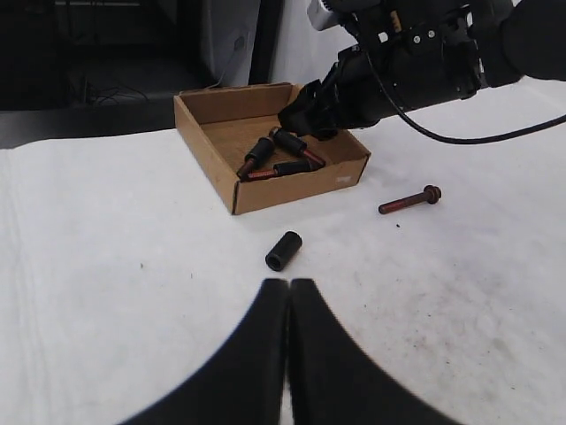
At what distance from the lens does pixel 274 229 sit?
1.286 feet

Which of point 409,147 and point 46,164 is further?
point 409,147

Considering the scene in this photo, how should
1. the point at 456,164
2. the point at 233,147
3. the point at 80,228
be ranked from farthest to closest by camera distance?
the point at 456,164, the point at 233,147, the point at 80,228

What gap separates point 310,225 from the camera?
40.6 centimetres

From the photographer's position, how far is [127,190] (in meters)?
0.397

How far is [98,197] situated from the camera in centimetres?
38.5

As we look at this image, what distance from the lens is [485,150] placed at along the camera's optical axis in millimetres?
575

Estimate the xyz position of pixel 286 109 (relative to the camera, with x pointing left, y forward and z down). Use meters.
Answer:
(-0.003, 0.455, -0.088)

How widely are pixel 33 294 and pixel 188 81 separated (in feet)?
6.213

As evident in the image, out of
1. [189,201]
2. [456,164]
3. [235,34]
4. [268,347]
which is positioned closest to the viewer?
[268,347]

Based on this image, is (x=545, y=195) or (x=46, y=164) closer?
(x=46, y=164)

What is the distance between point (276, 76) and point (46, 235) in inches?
50.12

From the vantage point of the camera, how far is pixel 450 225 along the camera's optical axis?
0.442 m

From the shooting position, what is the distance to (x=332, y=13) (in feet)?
1.150

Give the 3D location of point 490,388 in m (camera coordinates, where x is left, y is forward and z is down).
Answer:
(-0.145, 0.309, 0.136)

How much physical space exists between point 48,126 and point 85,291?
22.0 centimetres

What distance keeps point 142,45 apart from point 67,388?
2124 mm

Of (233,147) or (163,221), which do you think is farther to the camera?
(233,147)

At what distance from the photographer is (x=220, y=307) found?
32.0 centimetres

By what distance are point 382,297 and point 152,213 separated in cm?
20.7

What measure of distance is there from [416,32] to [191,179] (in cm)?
23.8

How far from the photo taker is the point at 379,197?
0.458 meters

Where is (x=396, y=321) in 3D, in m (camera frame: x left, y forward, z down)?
(-0.087, 0.338, 0.099)
